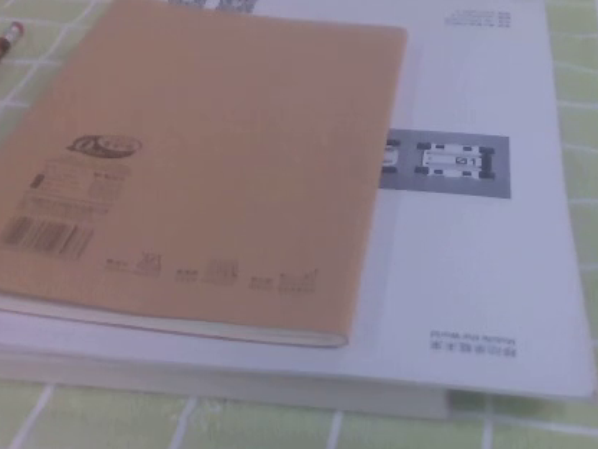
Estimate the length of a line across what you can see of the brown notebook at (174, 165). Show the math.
Physical size ~ 14.2 cm
Edges: (1, 145), (375, 190)
Apparent size = sqrt((375 - 1)**2 + (190 - 145)**2) = 377 px
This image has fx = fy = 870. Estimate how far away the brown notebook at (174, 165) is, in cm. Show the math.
Distance from the camera = focal length * physical size / apparent size = 870 * 14.2 / 377 = 32.8 cm
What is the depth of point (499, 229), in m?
0.318
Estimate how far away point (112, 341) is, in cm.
27.3
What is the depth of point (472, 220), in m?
0.321
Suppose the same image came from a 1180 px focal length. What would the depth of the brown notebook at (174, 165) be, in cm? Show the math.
Distance from the camera = focal length * physical size / apparent size = 1180 * 14.2 / 377 = 44.4 cm
